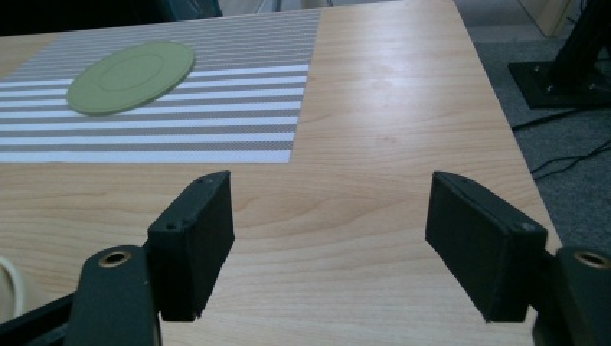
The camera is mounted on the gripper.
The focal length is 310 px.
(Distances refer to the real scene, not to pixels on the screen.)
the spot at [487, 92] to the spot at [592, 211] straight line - 93.2 centimetres
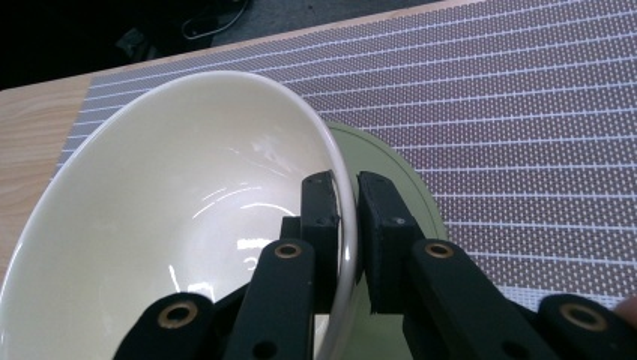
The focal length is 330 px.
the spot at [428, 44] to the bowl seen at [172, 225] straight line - 17.0 centimetres
